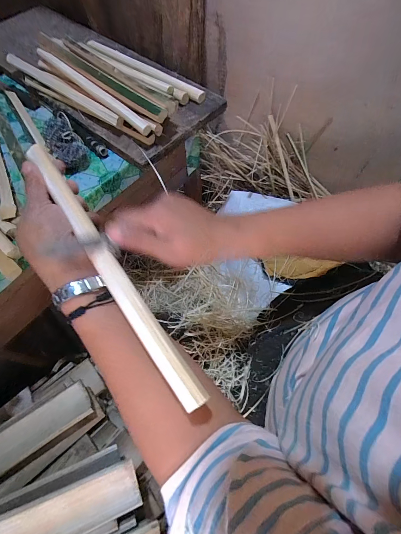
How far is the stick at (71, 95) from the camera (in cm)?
47.7
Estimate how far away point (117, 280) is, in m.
0.239
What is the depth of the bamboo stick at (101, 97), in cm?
44.9
